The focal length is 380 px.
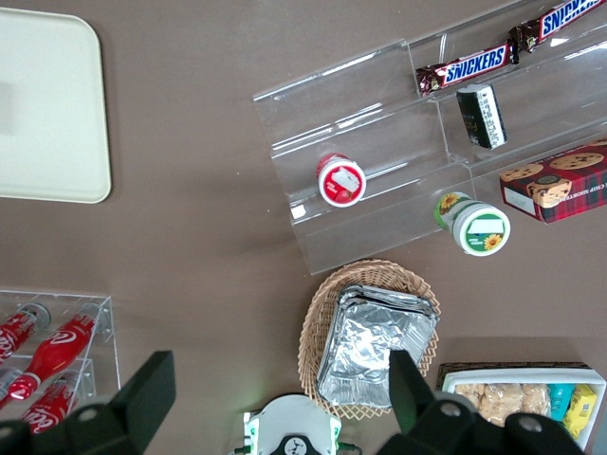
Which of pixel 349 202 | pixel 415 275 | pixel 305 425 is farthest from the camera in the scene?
pixel 305 425

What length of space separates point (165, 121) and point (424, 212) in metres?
0.387

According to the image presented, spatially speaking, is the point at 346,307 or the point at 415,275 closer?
the point at 346,307

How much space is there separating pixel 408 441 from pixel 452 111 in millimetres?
546

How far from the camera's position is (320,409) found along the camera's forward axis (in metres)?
0.679

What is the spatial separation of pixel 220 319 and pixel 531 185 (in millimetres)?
504

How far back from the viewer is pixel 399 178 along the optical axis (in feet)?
1.900

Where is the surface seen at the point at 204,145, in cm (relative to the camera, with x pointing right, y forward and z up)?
(-15.5, 55.5, 11.7)

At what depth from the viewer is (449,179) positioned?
503 millimetres

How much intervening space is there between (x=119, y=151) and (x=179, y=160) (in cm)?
8.5

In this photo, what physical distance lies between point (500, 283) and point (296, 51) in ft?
1.648

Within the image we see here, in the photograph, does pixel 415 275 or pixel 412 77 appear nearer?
pixel 412 77

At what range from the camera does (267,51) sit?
20.38 inches

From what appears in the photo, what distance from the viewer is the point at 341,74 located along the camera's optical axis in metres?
0.529

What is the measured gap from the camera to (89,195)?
1.860 feet

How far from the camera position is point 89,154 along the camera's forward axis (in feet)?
1.798

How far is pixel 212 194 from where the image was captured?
579mm

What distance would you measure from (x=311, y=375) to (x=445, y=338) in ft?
0.814

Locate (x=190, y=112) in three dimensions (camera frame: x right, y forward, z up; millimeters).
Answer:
(-170, 539, 161)

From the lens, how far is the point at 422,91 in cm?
49.2

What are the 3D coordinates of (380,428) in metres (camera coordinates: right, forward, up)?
(0.140, 0.740, -0.400)

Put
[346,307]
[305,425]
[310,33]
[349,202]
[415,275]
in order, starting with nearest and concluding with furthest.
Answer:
[349,202], [310,33], [346,307], [415,275], [305,425]

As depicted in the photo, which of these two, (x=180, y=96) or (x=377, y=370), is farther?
(x=377, y=370)
